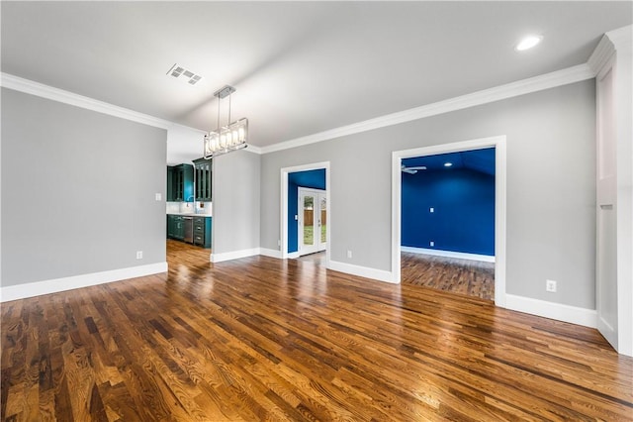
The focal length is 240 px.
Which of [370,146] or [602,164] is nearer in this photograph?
[602,164]

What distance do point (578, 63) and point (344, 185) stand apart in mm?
3118

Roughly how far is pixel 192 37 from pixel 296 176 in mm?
3712

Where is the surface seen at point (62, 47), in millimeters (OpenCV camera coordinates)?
(-2432, -1569, 2277)

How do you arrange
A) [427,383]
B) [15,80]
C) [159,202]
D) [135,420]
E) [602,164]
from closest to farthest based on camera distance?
[135,420] < [427,383] < [602,164] < [15,80] < [159,202]

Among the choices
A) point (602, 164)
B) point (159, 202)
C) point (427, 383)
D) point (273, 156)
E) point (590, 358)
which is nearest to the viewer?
point (427, 383)

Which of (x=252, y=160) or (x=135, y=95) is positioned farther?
(x=252, y=160)

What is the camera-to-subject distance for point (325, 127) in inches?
174

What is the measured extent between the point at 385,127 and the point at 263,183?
3247 mm

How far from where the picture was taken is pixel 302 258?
587cm

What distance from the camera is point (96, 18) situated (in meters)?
1.92

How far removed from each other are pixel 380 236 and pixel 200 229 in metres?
5.64

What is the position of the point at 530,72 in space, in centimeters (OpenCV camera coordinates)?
(234, -151, 260)

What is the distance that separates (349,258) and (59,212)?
14.3ft

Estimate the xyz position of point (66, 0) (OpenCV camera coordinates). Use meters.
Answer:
(-1.85, -1.56, 1.76)

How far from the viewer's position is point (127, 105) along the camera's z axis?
141 inches

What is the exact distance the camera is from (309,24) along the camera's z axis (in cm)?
195

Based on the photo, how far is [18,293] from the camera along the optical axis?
2979 mm

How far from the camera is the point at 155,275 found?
407 cm

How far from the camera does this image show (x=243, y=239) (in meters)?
5.64

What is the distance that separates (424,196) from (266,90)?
18.0 feet

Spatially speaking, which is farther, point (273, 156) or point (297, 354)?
point (273, 156)

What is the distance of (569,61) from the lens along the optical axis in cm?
240
